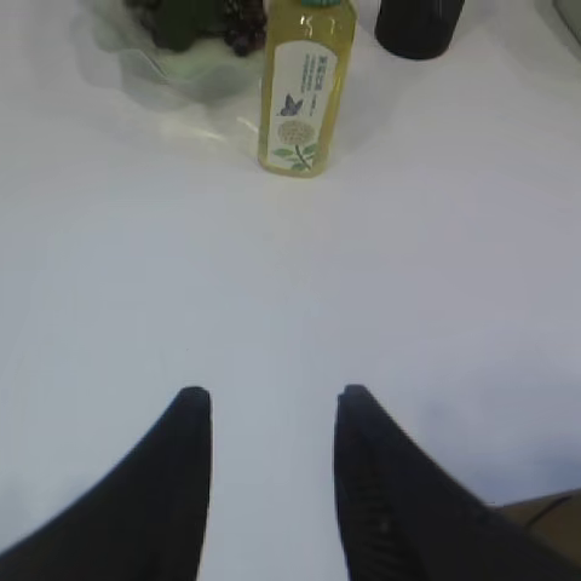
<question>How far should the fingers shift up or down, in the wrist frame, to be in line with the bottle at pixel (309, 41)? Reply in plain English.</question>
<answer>You need 7.2 cm up.</answer>
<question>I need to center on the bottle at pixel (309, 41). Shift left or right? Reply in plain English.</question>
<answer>Right, judging by the image.</answer>
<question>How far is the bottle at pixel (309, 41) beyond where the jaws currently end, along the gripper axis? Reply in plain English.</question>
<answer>Approx. 33.0 cm.</answer>
